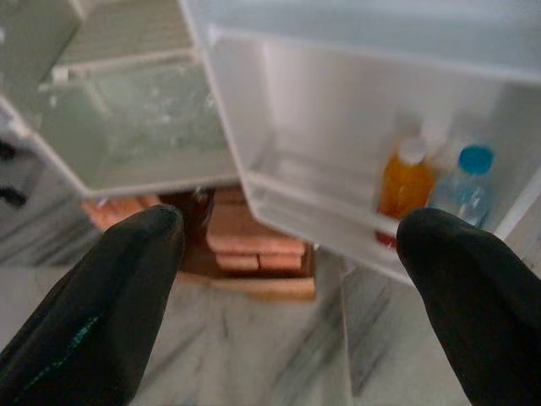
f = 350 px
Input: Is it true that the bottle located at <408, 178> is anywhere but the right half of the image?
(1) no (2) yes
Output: 1
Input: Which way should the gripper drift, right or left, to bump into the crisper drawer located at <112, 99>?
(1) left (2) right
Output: 1
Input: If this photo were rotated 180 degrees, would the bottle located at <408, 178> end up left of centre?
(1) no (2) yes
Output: 2
